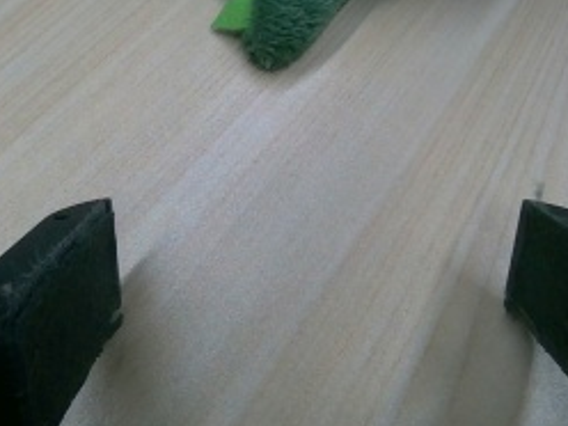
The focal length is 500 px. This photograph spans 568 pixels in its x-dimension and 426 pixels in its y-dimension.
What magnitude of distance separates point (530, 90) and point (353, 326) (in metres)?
0.080

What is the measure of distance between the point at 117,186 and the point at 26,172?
23 millimetres

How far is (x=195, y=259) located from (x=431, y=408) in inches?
2.20

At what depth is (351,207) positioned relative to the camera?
0.376ft

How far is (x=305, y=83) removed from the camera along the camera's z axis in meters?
0.130

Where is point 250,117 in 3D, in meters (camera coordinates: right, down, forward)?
(-0.008, -0.024, 0.125)

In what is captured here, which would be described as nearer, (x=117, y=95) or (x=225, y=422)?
(x=225, y=422)

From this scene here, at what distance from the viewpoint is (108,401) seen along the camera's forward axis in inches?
3.75

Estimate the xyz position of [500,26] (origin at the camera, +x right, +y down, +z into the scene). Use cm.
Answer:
(6.1, -5.3, 14.1)

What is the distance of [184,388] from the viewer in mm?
97

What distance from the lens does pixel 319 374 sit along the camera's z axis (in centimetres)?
9.9

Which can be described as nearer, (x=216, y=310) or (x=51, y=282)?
(x=51, y=282)

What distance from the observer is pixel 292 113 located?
12.6 cm

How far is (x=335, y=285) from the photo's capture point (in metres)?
0.106

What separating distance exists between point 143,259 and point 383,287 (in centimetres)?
5.2

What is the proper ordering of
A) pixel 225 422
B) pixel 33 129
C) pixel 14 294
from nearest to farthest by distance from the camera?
pixel 14 294 → pixel 225 422 → pixel 33 129

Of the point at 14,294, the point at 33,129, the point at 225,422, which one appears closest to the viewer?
the point at 14,294

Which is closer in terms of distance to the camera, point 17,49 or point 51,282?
point 51,282

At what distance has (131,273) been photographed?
0.106 metres

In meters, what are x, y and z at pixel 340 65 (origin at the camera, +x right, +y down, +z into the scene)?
(0.015, -0.040, 0.133)

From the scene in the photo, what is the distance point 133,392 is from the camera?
96 millimetres

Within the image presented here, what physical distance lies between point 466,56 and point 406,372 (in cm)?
8.6
